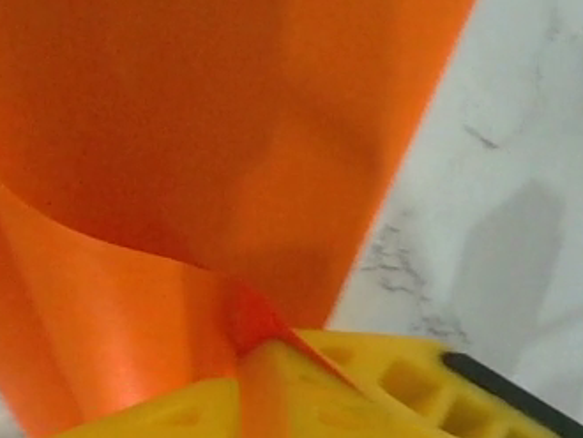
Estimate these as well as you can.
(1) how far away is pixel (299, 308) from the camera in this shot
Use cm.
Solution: 14.7 cm
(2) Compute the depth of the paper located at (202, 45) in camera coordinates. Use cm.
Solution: 10.7 cm
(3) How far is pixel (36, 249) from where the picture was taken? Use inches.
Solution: 3.9 in
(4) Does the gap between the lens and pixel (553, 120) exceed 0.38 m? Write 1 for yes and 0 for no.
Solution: 0
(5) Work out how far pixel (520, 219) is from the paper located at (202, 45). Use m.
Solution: 0.125 m
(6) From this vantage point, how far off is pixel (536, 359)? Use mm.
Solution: 245 mm
